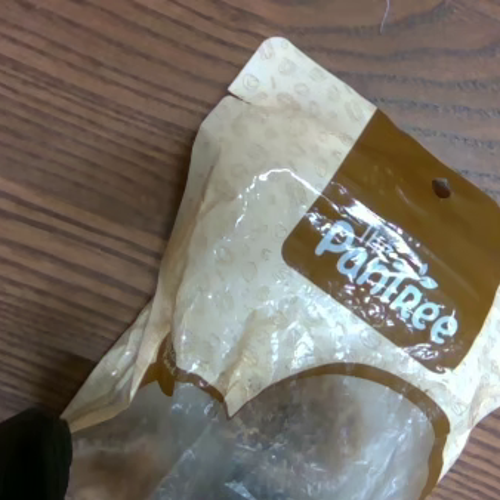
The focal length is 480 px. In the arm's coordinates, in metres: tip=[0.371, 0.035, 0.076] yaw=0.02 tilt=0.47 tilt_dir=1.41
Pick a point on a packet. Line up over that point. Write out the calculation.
Packet: pixel (360, 312)
Where the gripper would land: (273, 377)
Offset right in the image ≈ 0.027 m
Offset up in the image ≈ 0.020 m
Image right, in the arm's axes = (cos(yaw), sin(yaw)) = (cos(0.02), sin(0.02)) = (1.000, 0.020)
Image up, in the arm's axes = (-sin(yaw), cos(yaw)) = (-0.020, 1.000)
Move = offset right × image right + offset up × image up = 0.027 × (1.000, 0.020) + 0.020 × (-0.020, 1.000) = (0.027, 0.021) m
Target = tip + move = (0.371, 0.035) + (0.027, 0.021) = (0.398, 0.056) m
Distance to move = √(0.027² + 0.021²) = 0.034 m
Lined up to begin with (within 0.02 m)? 0.034 ≥ 0.02, so no
